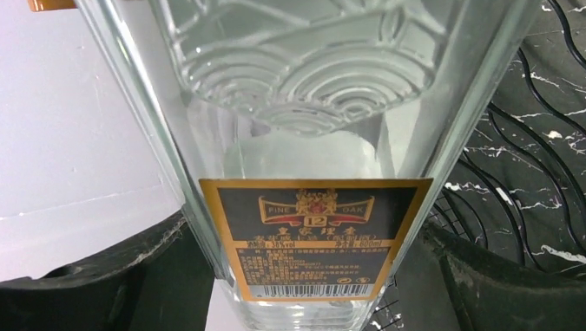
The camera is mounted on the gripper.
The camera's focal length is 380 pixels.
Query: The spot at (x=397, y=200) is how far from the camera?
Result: About 3.0 inches.
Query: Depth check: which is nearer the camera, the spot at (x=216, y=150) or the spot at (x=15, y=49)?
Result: Going with the spot at (x=216, y=150).
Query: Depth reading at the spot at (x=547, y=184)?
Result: It's about 10.5 inches away.
